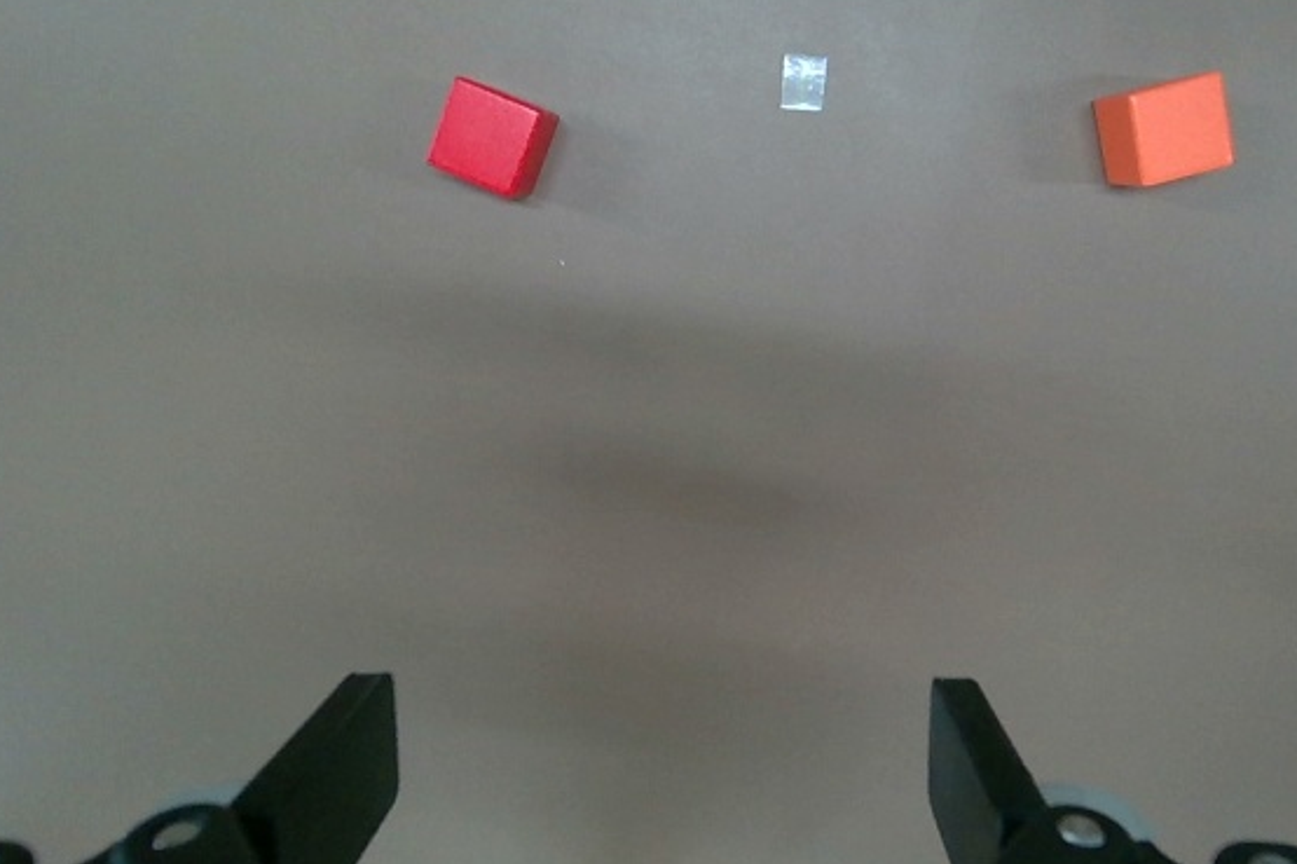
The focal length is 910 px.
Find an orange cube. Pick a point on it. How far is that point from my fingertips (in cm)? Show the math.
Where the fingertips would meet: pixel (666, 697), depth ≈ 16.4 cm
Orange cube: pixel (1164, 132), depth ≈ 46.8 cm
Forward = object depth - fingertip depth = 46.8 - 16.4 = 30.4 cm
Right of the fingertips ≈ 23.9 cm
Down from the fingertips ≈ -17.8 cm
Straight-line distance = √(forward² + right² + down²) = √(30.4² + 23.9² + (-17.8)²) = 42.6 cm
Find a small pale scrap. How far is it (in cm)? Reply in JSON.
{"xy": [804, 83], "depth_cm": 51.1}
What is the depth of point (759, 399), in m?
0.55
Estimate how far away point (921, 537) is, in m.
0.57
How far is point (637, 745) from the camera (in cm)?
60.1
